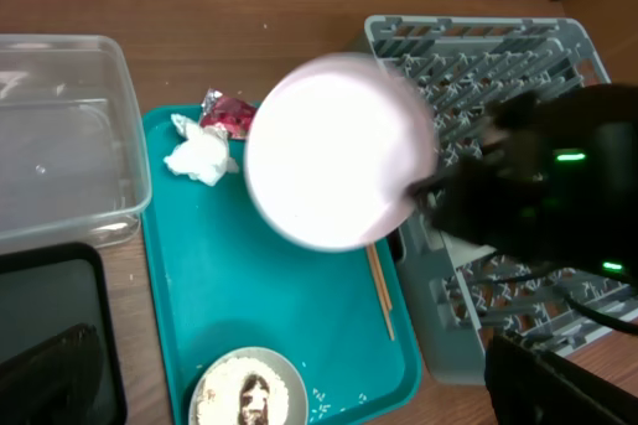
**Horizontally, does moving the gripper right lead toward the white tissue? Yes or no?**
No.

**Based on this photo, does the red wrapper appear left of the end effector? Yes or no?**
Yes.

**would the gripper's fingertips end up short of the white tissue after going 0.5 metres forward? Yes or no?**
No.

